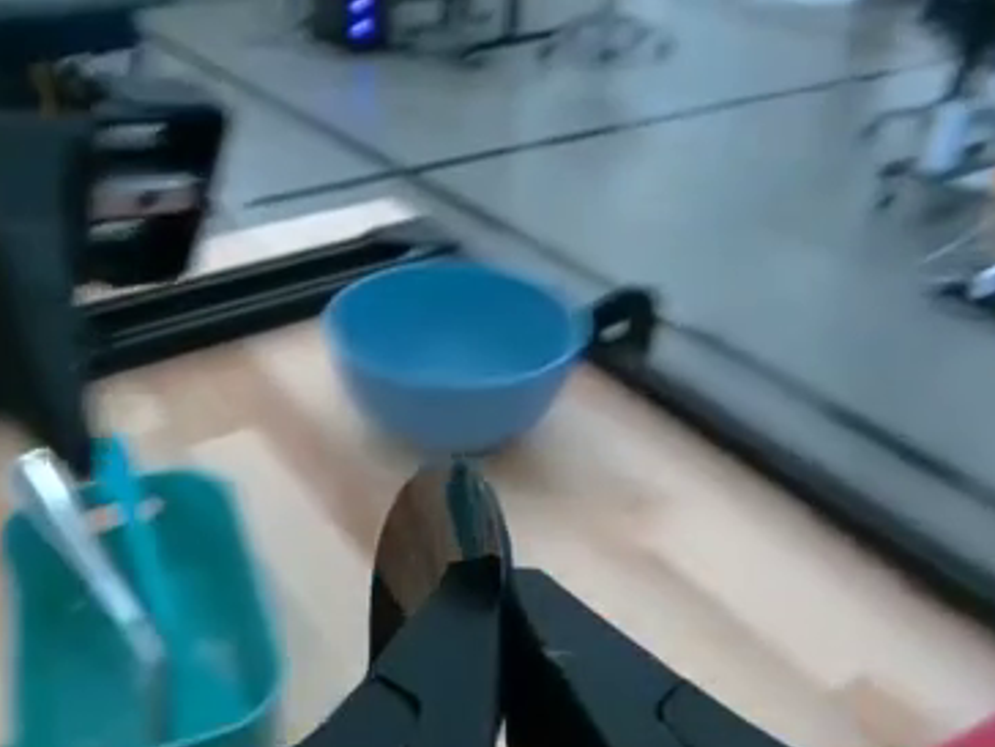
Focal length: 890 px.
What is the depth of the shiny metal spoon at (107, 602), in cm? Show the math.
Actual size ≈ 13.7 cm
Opposite edges: (22, 456), (168, 706)
Size in the image = √((168 − 22)² + (706 − 456)²) = 290 px
Distance = focal length × actual size / size in the image = 890 × 13.7 / 290 = 42.0 cm
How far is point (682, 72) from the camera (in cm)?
452.5
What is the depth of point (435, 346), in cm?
58.0
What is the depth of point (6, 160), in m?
0.181
